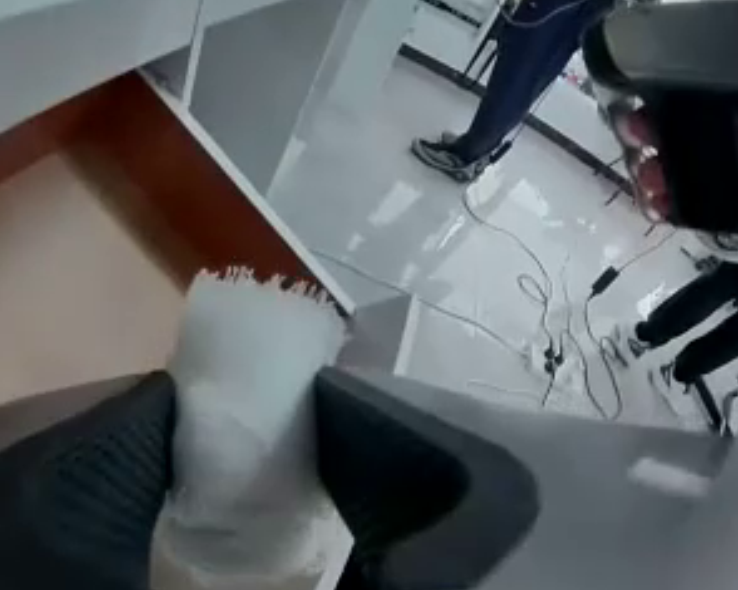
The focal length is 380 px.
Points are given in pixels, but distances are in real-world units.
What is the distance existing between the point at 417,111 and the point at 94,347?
205.2 centimetres

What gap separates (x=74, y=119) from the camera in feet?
0.680

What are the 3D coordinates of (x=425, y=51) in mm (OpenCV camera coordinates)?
(500, -1693, 2427)

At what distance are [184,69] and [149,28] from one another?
74mm

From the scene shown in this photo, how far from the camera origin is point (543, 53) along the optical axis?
3.897 ft

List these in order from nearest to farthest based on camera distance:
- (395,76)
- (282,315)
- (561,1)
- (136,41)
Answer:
(282,315) → (136,41) → (561,1) → (395,76)

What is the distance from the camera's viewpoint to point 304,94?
0.729 meters

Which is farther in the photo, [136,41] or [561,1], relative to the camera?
[561,1]

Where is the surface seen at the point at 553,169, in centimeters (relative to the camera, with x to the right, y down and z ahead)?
(122.6, -74.0, 239.7)

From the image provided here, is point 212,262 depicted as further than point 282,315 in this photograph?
Yes

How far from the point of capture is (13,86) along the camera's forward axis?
0.083 metres

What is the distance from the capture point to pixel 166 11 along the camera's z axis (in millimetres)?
140

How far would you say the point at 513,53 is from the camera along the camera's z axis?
4.016 ft

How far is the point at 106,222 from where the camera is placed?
24.9 centimetres

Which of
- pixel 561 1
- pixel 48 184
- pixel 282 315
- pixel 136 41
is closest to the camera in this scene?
pixel 282 315

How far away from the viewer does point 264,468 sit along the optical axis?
0.102 meters

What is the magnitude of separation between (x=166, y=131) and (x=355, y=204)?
102.1 cm

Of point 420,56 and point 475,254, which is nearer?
point 475,254

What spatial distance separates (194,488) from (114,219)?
0.247 meters

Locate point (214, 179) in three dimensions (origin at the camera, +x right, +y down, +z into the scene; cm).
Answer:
(-11.2, -8.3, 25.5)

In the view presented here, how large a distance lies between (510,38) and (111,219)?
1.479 m

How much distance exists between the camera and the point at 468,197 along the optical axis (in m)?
1.601

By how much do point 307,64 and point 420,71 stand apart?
216.1cm
